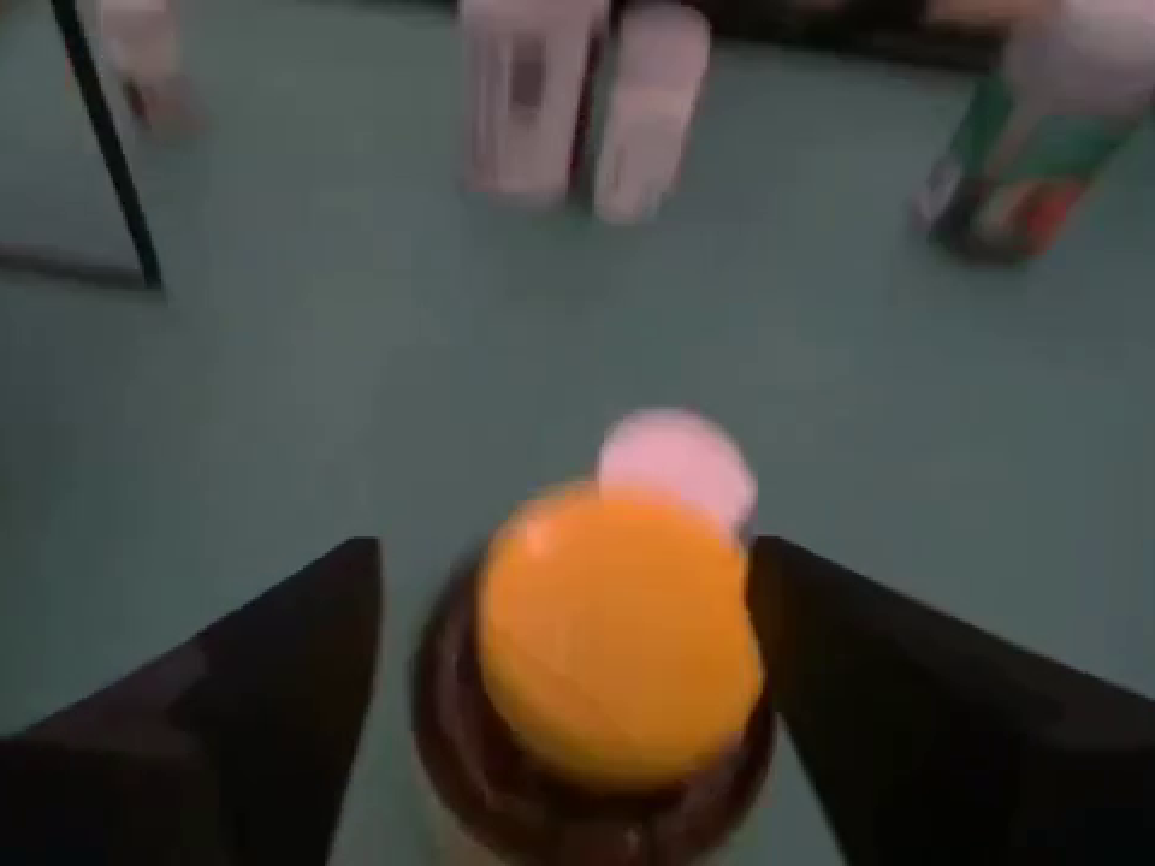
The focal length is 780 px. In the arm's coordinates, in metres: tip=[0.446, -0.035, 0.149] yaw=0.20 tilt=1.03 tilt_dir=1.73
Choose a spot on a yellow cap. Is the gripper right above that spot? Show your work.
Yellow cap: at (622, 631)
Going straight down, the gripper lands at: (549, 639)
Gap right in the picture ~ 0.013 m
Gap up in the picture ~ 0.002 m
Picture right, in the arm's axes = (cos(yaw), sin(yaw)) = (cos(0.20), sin(0.20)) = (0.980, 0.199)
Picture up, in the arm's axes = (-sin(yaw), cos(yaw)) = (-0.199, 0.980)
Move = gap right * picture right + gap up * picture up = 0.013 * (0.980, 0.199) + 0.002 * (-0.199, 0.980) = (0.012, 0.005) m
Target = tip + move = (0.446, -0.035) + (0.012, 0.005) = (0.458, -0.030) m
Length of the move = sqrt(0.012**2 + 0.005**2) = 0.013 m
Lined up (within 0.02 m)? 0.013 < 0.02, so yes
